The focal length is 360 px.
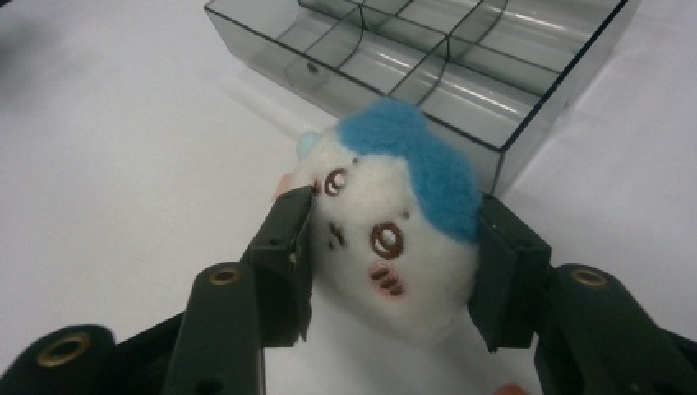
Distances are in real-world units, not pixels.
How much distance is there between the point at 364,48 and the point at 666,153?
0.515ft

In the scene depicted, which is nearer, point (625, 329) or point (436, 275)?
point (625, 329)

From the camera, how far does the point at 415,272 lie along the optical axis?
0.08m

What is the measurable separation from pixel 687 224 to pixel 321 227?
14.1 cm

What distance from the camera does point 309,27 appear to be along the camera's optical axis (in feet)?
0.79

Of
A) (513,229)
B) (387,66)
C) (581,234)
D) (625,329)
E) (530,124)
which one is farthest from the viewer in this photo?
(387,66)

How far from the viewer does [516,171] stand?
0.15m

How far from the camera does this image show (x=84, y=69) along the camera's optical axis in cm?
27.9

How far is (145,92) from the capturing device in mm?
246

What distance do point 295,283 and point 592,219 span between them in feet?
0.42

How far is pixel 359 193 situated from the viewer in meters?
0.08

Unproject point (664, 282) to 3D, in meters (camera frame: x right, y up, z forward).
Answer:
(0.113, -0.030, 0.126)

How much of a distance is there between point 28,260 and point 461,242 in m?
0.23

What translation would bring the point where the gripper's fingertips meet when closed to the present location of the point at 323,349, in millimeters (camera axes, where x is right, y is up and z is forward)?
(-18, -53, 26)

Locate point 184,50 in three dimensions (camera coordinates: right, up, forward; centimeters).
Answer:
(-12.1, 10.9, 26.3)

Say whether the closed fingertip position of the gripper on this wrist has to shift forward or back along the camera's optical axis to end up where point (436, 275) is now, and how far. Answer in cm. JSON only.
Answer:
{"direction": "back", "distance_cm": 3.1}

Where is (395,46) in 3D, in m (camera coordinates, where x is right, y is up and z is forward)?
(0.027, 0.086, 0.204)

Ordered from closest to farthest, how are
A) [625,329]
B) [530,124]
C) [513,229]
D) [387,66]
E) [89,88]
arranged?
[625,329], [513,229], [530,124], [387,66], [89,88]

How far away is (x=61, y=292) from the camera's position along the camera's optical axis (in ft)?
0.58

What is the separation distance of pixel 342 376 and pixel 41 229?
0.19 m

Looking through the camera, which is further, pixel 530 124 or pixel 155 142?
pixel 155 142

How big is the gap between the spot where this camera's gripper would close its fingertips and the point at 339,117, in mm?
93

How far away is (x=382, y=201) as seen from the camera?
3.23 inches

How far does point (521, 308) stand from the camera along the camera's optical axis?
0.07m

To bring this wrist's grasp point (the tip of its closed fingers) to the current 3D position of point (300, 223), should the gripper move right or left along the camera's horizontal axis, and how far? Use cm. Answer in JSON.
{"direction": "left", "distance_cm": 2.0}

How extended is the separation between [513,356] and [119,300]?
172 mm

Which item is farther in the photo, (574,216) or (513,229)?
(574,216)
